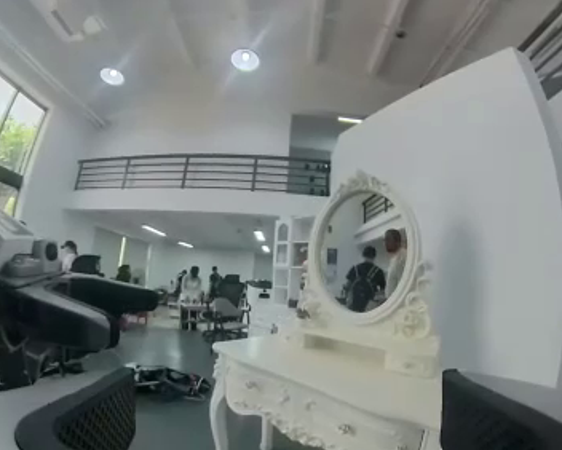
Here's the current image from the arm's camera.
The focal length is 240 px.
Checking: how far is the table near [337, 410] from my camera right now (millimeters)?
roughly 542 millimeters
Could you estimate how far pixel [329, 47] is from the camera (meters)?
roughly 4.094 meters
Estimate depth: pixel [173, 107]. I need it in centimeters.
roughly 475.0 centimeters
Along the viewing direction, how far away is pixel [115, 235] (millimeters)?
roughly 5699 millimeters
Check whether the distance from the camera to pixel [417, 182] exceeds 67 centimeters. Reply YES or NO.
YES
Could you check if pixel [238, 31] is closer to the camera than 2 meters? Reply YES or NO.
NO
